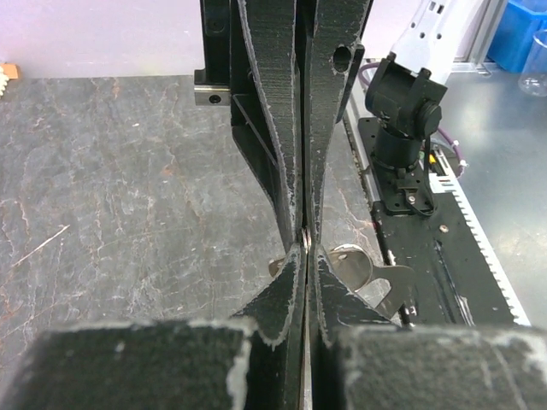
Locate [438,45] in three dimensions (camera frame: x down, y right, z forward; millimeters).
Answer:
(-169, 174, 373)

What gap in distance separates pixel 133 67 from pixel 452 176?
0.60 meters

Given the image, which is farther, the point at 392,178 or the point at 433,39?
the point at 392,178

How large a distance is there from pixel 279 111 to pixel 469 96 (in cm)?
63.1

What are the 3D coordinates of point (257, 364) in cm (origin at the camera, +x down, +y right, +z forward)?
(1.6, -0.2, 3.8)

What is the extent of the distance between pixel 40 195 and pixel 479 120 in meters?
0.66

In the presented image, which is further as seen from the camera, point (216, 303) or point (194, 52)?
point (194, 52)

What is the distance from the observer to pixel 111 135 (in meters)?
0.58

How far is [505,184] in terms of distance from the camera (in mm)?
487

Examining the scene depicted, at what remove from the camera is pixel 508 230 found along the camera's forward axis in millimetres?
434

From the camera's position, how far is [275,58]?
0.13 metres

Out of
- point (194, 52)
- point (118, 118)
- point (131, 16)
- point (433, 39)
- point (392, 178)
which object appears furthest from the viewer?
point (194, 52)

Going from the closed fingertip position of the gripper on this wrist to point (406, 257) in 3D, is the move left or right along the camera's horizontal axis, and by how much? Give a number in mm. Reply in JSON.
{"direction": "right", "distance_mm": 141}

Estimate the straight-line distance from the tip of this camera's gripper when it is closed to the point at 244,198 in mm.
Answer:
343

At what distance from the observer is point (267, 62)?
134mm

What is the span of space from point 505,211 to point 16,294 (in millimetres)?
575

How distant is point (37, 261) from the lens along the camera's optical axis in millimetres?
434

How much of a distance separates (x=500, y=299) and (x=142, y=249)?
15.81 inches

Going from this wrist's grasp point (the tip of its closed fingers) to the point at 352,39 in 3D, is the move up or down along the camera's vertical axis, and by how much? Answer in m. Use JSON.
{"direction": "up", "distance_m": 0.080}

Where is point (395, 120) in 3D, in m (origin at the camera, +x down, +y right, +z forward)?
(-0.099, 0.144, 0.423)

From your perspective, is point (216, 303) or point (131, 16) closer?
point (216, 303)

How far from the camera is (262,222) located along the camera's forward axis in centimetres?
45.9

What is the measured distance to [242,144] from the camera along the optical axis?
0.616 ft

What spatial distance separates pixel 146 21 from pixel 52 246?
428 mm

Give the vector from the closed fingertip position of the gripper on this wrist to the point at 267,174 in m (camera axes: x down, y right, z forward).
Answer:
(-0.033, -0.017, 0.028)

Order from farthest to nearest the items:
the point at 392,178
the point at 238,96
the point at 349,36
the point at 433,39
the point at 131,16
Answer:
the point at 131,16 → the point at 392,178 → the point at 433,39 → the point at 238,96 → the point at 349,36

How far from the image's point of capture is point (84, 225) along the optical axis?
465 millimetres
